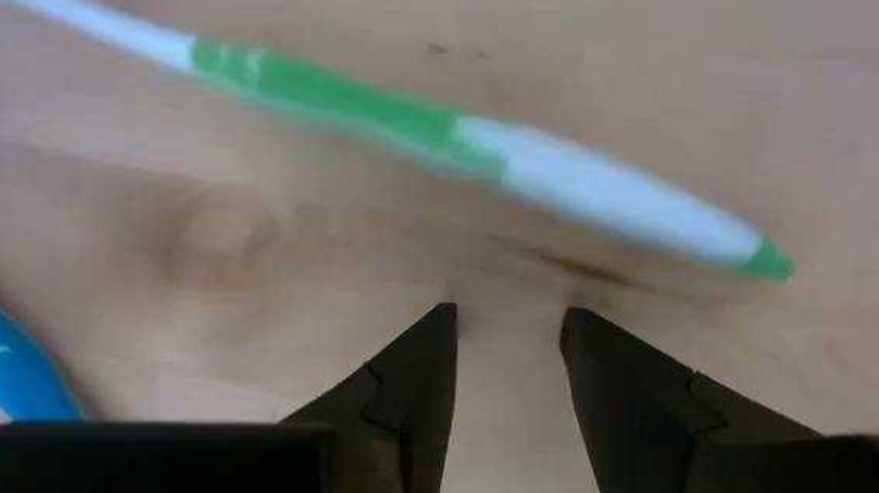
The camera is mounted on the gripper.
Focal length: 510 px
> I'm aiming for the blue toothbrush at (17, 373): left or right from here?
left
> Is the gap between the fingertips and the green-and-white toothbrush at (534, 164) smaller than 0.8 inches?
no
